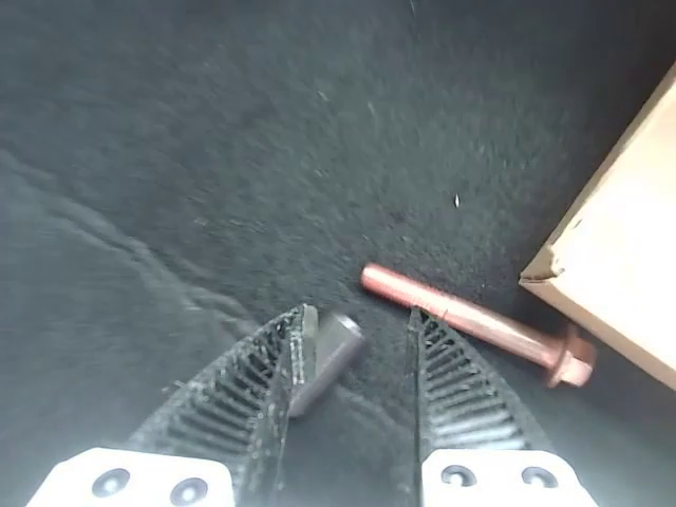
* **camera-to-cardboard box at pixel <623, 275> distance:** 15.9 centimetres
* **the spot at pixel <661, 276> camera depth:** 15.7 centimetres
* **the copper bolt at pixel <465, 322> distance from viewpoint:** 15.9 centimetres
* **the cardboard box at pixel <623, 275> ↔ the copper bolt at pixel <465, 322> distance:** 5.5 centimetres
* **the spot at pixel <79, 408> distance from lens:** 17.8 centimetres
* **the spot at pixel <294, 76> observed depth:** 18.6 centimetres
* **direct distance the spot at pixel <619, 389>–the spot at pixel <481, 145>:** 9.5 centimetres
